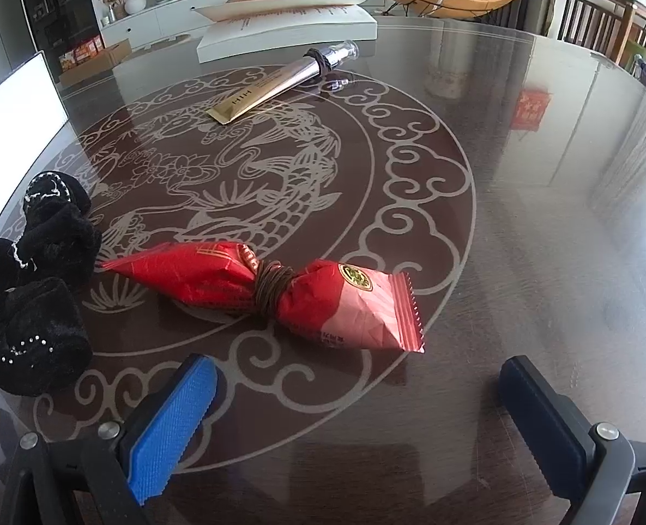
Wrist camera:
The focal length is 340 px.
**Question:** Which one is deeper in the image, pixel (286,394) or the flat white box at (291,31)?
**Answer:** Probably the flat white box at (291,31).

**Question:** Which one is deeper in the image, pixel (160,513) or pixel (235,64)?
**Answer:** Probably pixel (235,64).

**Question:** Which one is deeper in the image, pixel (355,380) or pixel (165,177)?
**Answer:** Probably pixel (165,177).

**Question:** Which one is deeper in the image, pixel (264,52) or pixel (241,402)?
**Answer:** Probably pixel (264,52).

